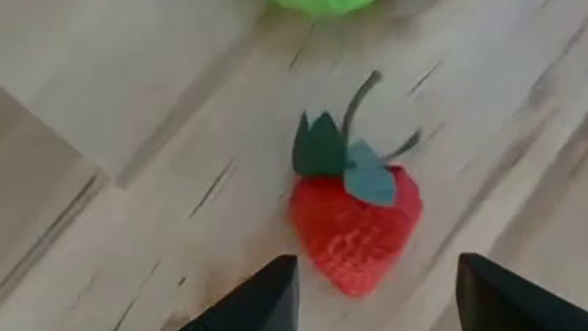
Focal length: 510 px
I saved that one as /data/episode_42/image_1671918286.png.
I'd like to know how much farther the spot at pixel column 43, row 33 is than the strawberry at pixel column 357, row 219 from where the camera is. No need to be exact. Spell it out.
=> three centimetres
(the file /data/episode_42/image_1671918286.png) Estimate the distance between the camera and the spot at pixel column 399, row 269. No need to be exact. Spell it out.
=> fourteen centimetres
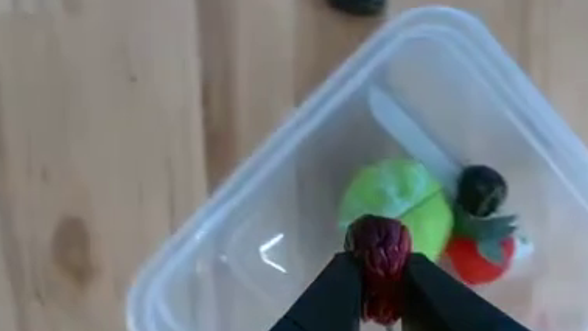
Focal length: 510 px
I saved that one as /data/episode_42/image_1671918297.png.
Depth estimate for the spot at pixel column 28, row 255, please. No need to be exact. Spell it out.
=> twenty-five centimetres
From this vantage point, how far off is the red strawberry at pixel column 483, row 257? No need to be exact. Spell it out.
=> twenty-four centimetres
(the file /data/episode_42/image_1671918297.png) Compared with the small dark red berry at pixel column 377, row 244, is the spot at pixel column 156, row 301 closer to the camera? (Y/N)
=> N
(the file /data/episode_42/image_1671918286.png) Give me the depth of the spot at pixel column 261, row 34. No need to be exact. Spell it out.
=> fifteen centimetres
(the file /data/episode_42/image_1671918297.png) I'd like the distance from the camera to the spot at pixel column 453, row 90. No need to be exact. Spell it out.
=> twenty-five centimetres
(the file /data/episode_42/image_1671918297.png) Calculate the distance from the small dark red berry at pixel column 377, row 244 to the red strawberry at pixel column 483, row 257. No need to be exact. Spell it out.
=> sixteen centimetres
